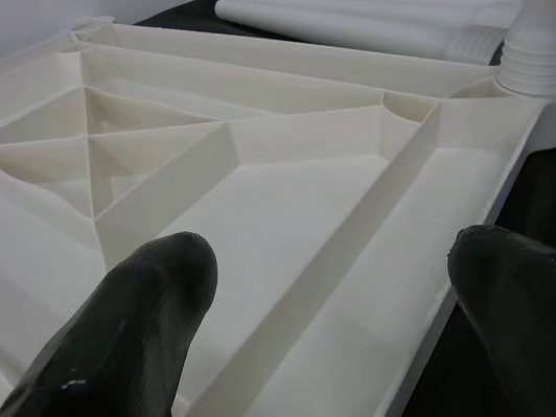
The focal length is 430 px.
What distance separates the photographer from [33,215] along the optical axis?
23.8 cm

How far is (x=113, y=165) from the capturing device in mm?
273

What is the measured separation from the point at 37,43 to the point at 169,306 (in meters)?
0.504

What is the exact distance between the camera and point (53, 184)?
10.77 inches

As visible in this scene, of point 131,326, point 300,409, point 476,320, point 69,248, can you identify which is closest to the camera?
point 131,326

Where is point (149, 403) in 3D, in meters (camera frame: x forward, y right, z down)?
(0.067, -0.020, 0.031)

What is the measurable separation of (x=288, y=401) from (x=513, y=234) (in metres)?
0.099

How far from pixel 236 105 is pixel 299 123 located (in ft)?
0.335

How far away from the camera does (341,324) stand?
0.547ft

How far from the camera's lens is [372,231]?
0.198 m

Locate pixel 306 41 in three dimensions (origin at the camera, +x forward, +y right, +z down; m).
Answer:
(0.420, 0.029, -0.165)

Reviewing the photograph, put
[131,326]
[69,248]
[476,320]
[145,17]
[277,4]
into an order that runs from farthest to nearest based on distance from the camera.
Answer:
[145,17]
[277,4]
[69,248]
[476,320]
[131,326]

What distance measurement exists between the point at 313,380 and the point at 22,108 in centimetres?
36.3

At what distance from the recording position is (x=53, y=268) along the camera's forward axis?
210 mm

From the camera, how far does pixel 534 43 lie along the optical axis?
0.220m

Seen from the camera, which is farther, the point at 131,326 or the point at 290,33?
the point at 290,33

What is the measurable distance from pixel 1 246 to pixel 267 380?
16.3cm

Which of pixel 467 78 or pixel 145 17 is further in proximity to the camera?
pixel 145 17

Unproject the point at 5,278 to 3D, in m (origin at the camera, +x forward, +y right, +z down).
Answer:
(0.208, -0.131, 0.034)

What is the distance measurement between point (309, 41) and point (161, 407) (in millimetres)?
398

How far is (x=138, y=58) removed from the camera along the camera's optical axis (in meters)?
0.381

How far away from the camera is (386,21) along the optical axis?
356mm
